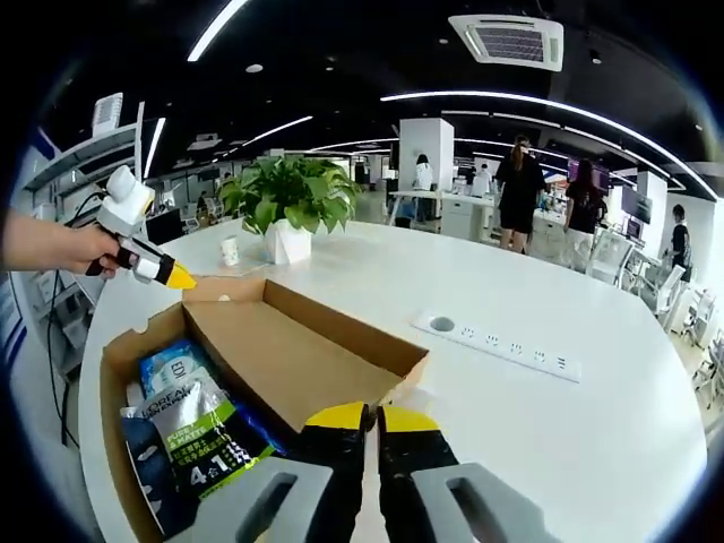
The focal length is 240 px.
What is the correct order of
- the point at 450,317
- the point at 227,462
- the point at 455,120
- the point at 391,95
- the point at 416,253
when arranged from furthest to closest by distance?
1. the point at 455,120
2. the point at 391,95
3. the point at 416,253
4. the point at 450,317
5. the point at 227,462

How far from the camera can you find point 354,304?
439 millimetres

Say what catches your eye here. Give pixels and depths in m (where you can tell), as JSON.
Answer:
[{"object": "potted plant", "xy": [289, 192], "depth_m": 0.509}, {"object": "white power strip", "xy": [498, 339], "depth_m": 0.337}, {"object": "open brown shoe box", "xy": [113, 373]}, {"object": "paper cup", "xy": [230, 251], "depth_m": 0.617}]

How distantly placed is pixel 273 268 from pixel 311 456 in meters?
0.60

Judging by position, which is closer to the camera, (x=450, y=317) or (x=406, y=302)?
(x=450, y=317)

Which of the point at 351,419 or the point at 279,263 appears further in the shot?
the point at 279,263

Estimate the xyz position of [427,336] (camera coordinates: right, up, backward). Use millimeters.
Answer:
(86, -70, -353)

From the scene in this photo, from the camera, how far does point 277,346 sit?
26.2 cm

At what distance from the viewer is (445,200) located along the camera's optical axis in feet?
9.47

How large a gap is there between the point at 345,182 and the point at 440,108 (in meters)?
5.19

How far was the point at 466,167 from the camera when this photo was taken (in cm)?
542.6

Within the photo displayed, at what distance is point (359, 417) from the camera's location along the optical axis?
0.09 m

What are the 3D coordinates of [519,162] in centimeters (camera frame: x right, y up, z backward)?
(155.3, 134.3, -187.0)

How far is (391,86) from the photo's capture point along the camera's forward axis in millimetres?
2987

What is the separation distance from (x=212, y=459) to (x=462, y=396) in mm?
261

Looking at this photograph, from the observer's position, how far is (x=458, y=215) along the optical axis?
2.85 meters

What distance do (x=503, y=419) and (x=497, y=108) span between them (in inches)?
216.46

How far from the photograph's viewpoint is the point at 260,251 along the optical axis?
2.450 ft
